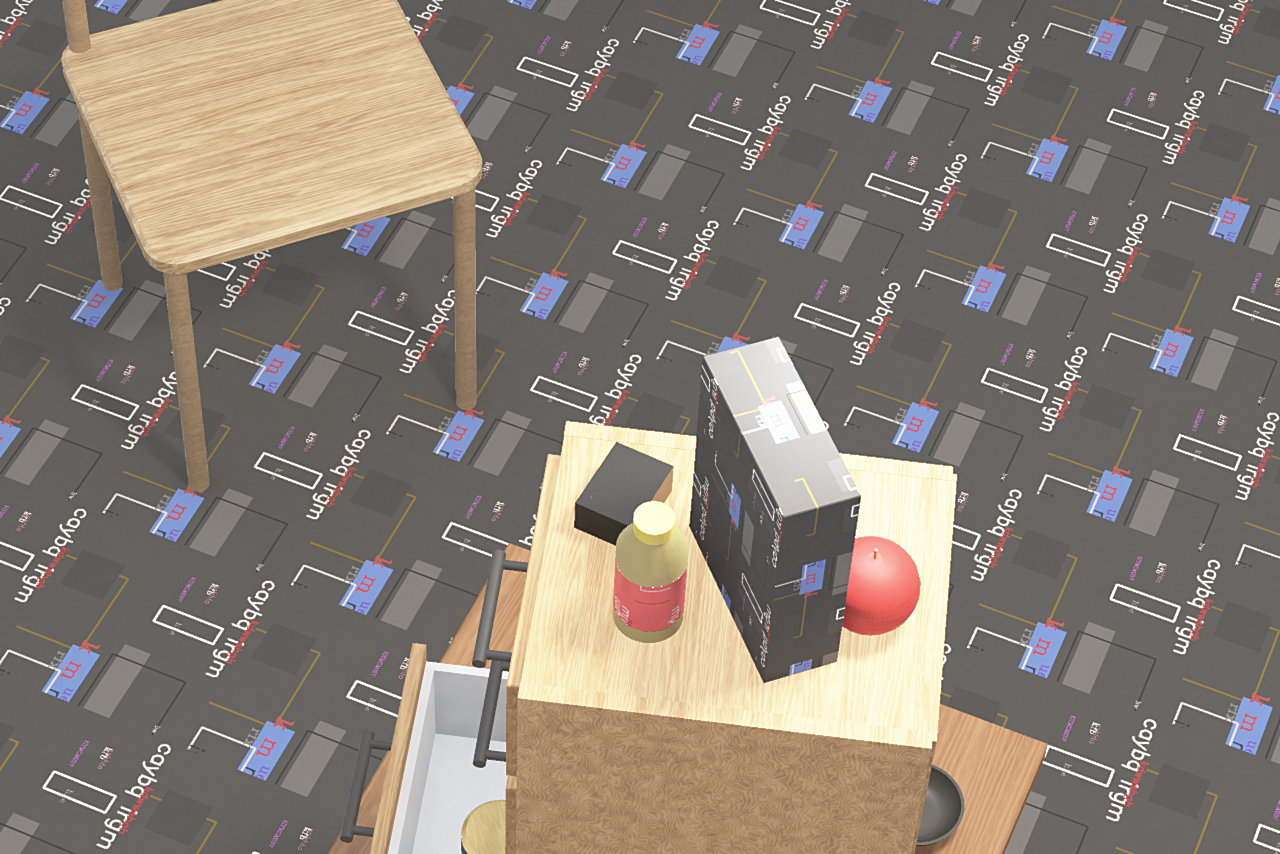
Depth of the block @ [621, 491] from the viewer?
Answer: 8.0 feet or so.
If you stretched a string from the surface at [190, 560] straight to the bottle @ [650, 575], how long would it be?
Answer: Looks like 6.3 feet.
Of the surface at [931, 834] and the bottle @ [650, 575], which one is farther from the camera?
Answer: The surface at [931, 834] sits farther back.
